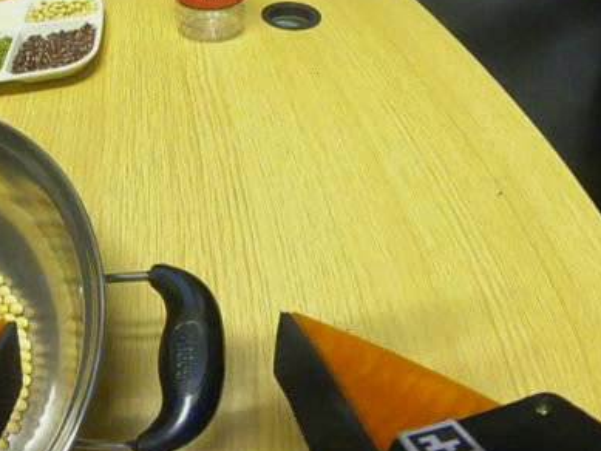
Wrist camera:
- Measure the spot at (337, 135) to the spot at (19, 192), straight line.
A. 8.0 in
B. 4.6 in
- A. 8.0 in
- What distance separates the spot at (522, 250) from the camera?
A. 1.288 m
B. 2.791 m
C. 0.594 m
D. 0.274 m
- D. 0.274 m
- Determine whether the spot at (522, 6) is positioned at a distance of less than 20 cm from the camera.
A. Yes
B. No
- B. No
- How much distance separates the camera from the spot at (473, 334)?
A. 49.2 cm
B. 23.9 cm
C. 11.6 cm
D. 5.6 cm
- B. 23.9 cm
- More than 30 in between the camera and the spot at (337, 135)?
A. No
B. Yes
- A. No
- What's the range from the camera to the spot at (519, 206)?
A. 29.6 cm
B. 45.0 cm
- A. 29.6 cm
